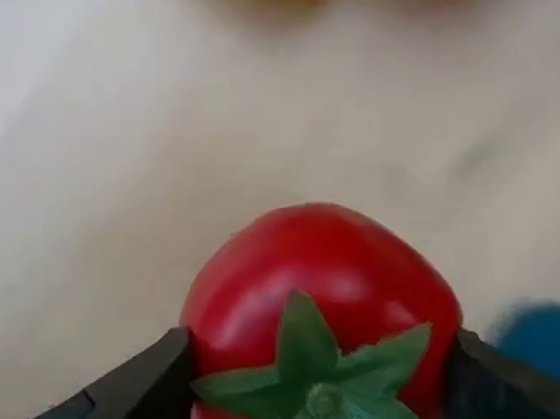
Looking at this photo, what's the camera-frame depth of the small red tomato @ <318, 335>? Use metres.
0.09
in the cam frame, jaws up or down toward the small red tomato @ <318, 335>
up
